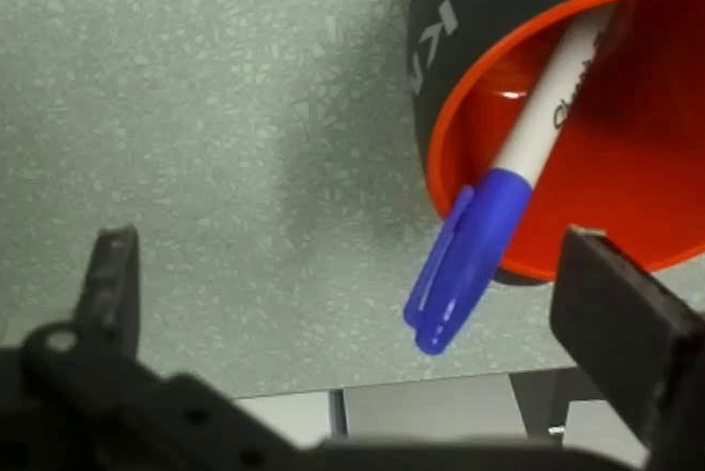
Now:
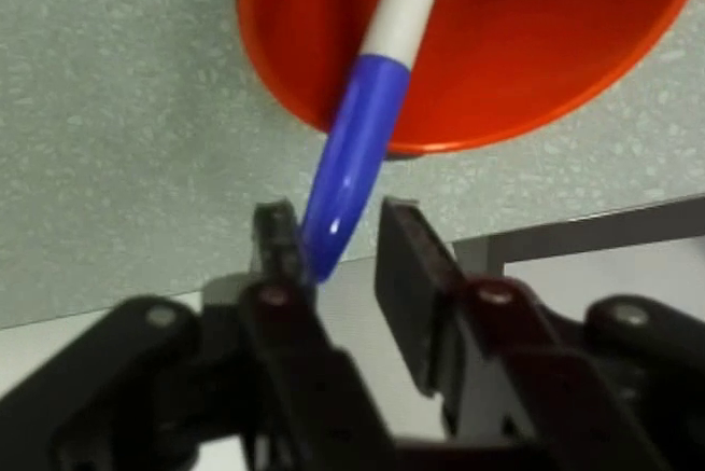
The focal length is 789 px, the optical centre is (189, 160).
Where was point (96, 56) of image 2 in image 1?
[236, 167]
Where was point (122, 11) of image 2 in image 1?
[267, 131]
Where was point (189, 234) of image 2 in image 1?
[285, 338]
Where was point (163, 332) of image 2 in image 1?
on the gripper
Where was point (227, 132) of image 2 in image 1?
[338, 246]
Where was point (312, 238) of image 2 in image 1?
moved
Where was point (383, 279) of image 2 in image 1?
moved
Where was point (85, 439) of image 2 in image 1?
on the gripper
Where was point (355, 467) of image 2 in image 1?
on the gripper
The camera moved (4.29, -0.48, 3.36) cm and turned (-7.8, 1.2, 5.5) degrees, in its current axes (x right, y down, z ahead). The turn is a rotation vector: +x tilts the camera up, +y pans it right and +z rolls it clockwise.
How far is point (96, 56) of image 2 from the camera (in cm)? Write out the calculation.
Same point in image 1: (236, 167)
Lens distortion: small
Without the rotation = (236, 167) rotated by (7.8, -1.2, -5.5) degrees = (215, 55)
Parallax in x = 215 - 96 = 119 px
Pixels from centre = 215 - 189 = 26 px
Depth = (focal length × move right - pixels from centre × move ahead) / parallax = (789 × 4.29 - 26 × 3.36) / 119 = (3384.81 - 87.36) / 119 = 3297.45 / 119 = 27.7 cm
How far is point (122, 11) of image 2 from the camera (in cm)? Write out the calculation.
Same point in image 1: (267, 131)
Lens distortion: small
Without the rotation = (267, 131) rotated by (7.8, -1.2, -5.5) degrees = (243, 16)
Parallax in x = 243 - 122 = 121 px
Pixels from centre = 243 - 189 = 54 px
Depth = (focal length × move right - pixels from centre × move ahead) / parallax = (789 × 4.29 - 54 × 3.36) / 121 = (3384.81 - 181.44) / 121 = 3203.37 / 121 = 26.5 cm
